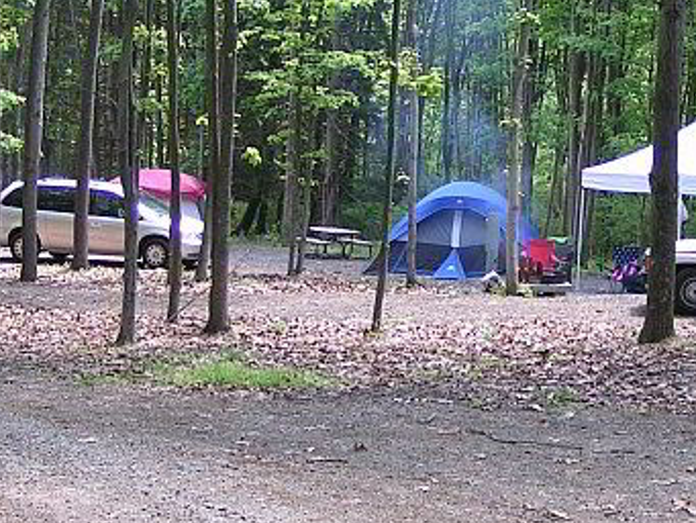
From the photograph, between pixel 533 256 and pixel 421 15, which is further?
pixel 421 15

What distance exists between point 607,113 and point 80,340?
22.1 metres

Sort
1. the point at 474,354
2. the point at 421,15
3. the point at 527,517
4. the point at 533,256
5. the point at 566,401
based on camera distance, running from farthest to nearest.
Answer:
the point at 421,15
the point at 533,256
the point at 474,354
the point at 566,401
the point at 527,517

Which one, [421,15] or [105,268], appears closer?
[105,268]

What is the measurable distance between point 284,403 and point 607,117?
81.1 ft

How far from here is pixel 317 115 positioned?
115 ft

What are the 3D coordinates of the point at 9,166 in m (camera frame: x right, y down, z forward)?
(-11.35, -3.22, 48.42)

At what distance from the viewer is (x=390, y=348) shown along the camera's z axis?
44.9 ft

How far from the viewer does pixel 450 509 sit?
268 inches

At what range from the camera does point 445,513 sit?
6.70m

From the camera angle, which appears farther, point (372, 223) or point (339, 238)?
point (372, 223)

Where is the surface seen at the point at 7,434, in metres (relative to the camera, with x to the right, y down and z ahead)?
(-2.06, 1.04, 8.78)

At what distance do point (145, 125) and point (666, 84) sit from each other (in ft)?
89.9

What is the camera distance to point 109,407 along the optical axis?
9.97 m

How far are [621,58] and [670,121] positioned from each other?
18.1 metres

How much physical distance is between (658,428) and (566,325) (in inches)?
267

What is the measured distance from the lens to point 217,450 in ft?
27.4

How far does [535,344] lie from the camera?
14.2 m

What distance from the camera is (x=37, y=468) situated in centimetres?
769

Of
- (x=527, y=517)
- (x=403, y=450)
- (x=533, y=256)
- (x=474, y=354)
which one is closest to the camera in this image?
(x=527, y=517)

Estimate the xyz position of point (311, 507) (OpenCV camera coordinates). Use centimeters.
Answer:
(-17, 118, 679)

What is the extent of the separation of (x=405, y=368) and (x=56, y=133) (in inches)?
1409

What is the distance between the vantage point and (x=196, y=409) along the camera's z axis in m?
9.96
